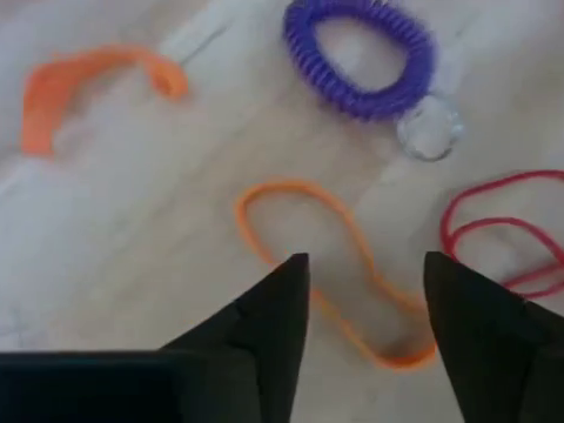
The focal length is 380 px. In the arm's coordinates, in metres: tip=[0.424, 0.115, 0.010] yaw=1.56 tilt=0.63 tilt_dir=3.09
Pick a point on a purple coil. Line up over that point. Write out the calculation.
Purple coil: at (358, 53)
Spot straight below the gripper: (370, 279)
Offset right in the picture: about -0.004 m
Offset up in the picture: about 0.081 m
Picture right, in the arm's axes = (cos(yaw), sin(yaw)) = (cos(1.56), sin(1.56)) = (0.011, 1.000)
Picture up, in the arm's axes = (-sin(yaw), cos(yaw)) = (-1.000, 0.011)
Move = offset right * picture right + offset up * picture up = -0.004 * (0.011, 1.000) + 0.081 * (-1.000, 0.011) = (-0.081, -0.003) m
Target = tip + move = (0.424, 0.115) + (-0.081, -0.003) = (0.343, 0.112) m
Distance to move = sqrt((-0.081)^2 + (-0.003)^2) = 0.081 m
Lined up already (within 0.02 m)? 0.081 >= 0.02, so no
